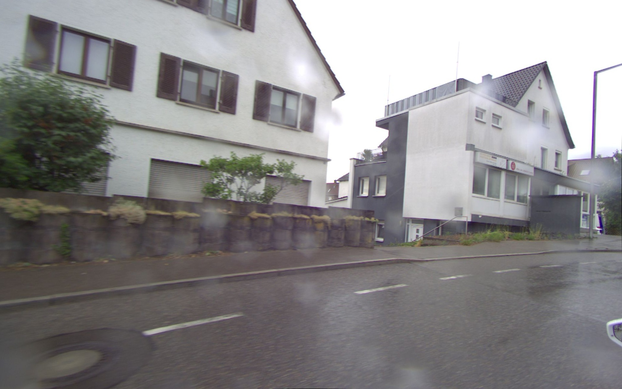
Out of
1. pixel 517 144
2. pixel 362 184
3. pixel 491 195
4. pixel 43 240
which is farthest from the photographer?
pixel 362 184

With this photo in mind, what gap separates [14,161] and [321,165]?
28.8ft

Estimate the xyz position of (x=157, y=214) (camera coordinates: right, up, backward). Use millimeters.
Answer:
(-3124, -335, -6402)

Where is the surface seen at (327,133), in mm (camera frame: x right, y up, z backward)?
(539, 2368, -12443)

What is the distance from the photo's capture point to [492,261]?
7.81 meters

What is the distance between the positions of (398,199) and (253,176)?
475 inches

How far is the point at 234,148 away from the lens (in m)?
10.6

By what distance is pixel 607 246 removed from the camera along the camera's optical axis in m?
11.8

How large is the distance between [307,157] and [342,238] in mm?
4042

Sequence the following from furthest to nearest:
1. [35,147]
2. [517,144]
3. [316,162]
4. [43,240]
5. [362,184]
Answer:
[362,184] → [517,144] → [316,162] → [35,147] → [43,240]

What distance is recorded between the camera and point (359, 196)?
894 inches

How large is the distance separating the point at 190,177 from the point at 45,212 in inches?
191

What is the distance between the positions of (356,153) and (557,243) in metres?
14.1

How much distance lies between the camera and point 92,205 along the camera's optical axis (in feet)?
19.9

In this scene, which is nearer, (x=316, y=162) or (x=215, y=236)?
(x=215, y=236)

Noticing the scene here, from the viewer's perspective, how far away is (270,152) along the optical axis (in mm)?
11244

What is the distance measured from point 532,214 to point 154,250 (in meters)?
18.9

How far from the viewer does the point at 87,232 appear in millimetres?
5722

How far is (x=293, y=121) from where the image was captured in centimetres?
1154

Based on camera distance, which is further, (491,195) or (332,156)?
(491,195)

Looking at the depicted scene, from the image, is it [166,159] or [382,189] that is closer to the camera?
[166,159]

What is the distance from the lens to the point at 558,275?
53.5ft

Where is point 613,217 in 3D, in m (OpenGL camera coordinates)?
(30.54, -1.99, -32.45)
